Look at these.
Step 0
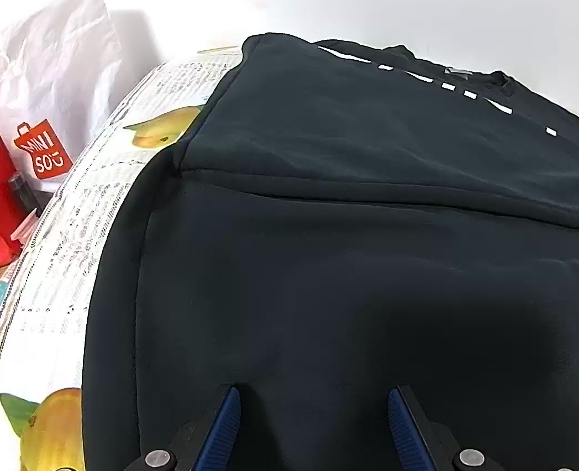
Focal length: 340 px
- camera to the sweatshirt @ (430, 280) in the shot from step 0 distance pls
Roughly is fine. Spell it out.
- one hundred forty-one millimetres
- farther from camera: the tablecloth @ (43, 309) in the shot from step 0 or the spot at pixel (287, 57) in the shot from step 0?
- the spot at pixel (287, 57) in the shot from step 0
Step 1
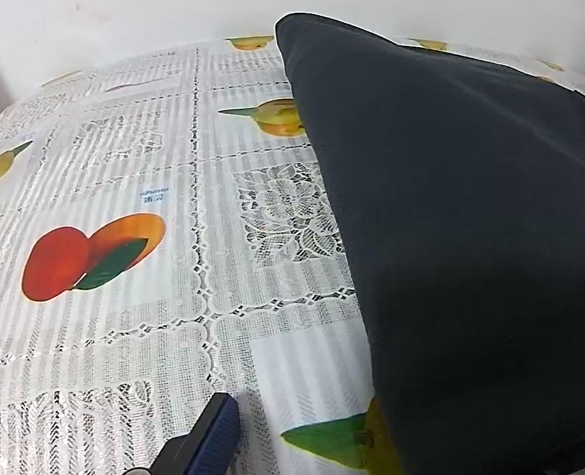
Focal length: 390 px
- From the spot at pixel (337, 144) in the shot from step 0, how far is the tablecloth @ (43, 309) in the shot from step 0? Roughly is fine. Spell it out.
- one hundred ninety-eight millimetres
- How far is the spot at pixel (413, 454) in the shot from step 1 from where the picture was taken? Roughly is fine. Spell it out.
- eighty-one millimetres
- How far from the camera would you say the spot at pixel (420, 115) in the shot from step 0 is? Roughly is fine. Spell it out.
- two hundred sixty-one millimetres
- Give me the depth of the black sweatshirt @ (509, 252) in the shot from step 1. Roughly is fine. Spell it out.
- ninety-nine millimetres
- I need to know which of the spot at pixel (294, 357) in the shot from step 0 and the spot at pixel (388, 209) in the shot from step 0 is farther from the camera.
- the spot at pixel (388, 209) in the shot from step 0
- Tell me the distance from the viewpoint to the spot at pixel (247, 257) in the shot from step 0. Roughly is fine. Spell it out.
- one hundred fifty-two millimetres
